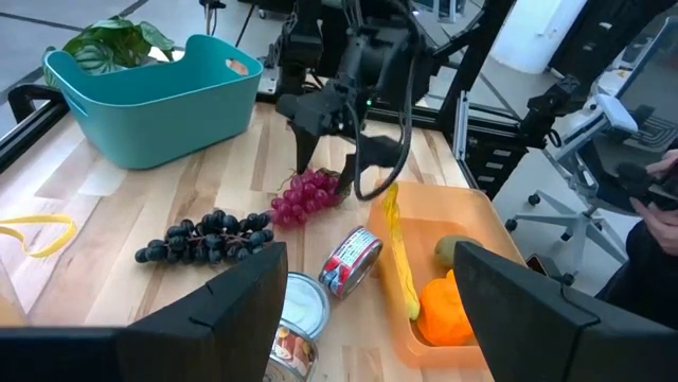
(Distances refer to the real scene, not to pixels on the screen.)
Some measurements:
* **distance from the spot at column 30, row 319 to the spot at column 590, row 171:** 1945 mm.
* **the spot at column 88, row 177 camera range:** 475 mm.
* **spatial distance the spot at column 88, row 177 to the spot at column 166, row 254:** 198 mm.
